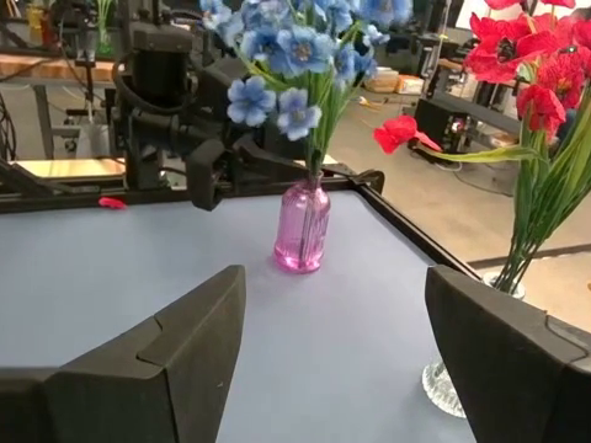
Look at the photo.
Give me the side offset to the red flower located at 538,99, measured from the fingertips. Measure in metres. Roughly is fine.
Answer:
right: 0.10 m
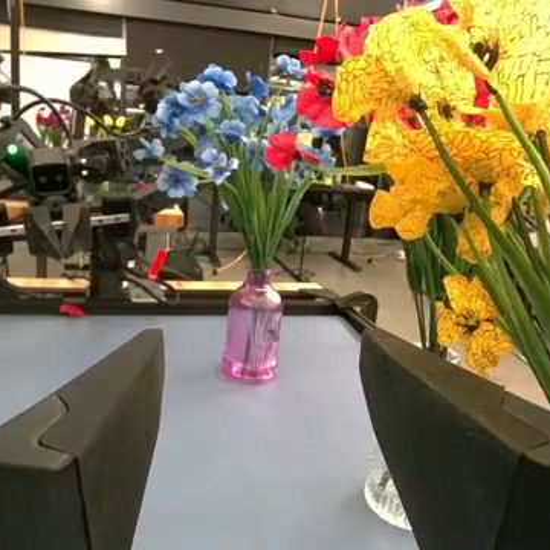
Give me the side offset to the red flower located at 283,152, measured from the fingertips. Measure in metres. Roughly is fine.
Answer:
right: 0.02 m
